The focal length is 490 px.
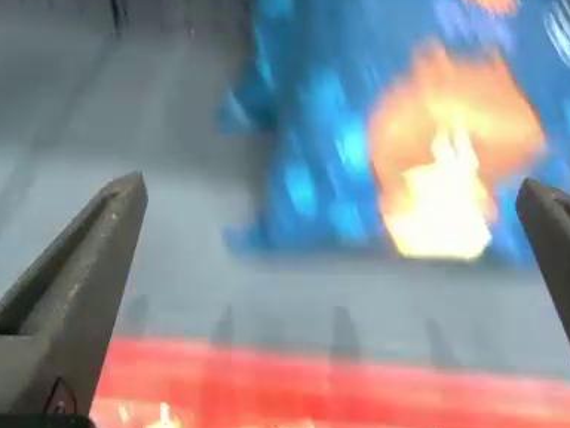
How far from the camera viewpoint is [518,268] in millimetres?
293

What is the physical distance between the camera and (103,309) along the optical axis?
0.318 feet

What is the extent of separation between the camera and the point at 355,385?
9.54 inches

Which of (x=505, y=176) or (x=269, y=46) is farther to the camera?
(x=269, y=46)

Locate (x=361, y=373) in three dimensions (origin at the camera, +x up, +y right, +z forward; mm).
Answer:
(-80, 39, 243)

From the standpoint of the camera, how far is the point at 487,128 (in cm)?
22.9

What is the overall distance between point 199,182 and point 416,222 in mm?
143

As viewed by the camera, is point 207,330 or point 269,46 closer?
point 207,330

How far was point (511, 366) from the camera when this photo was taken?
247 mm

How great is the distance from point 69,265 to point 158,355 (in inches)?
6.27

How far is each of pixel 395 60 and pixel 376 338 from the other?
0.14 m

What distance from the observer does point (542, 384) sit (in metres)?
0.24

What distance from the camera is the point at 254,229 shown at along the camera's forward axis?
0.28 meters

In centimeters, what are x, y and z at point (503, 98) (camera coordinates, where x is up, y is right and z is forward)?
(5.5, 10.5, 22.7)

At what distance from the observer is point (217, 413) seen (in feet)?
0.79

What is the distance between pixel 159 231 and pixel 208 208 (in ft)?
0.11

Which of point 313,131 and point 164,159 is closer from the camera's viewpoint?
point 313,131

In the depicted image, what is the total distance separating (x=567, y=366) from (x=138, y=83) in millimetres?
346

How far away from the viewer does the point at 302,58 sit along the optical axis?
0.25m

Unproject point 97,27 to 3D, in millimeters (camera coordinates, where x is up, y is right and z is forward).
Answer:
(165, -165, 429)

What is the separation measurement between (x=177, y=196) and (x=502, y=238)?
0.631 feet
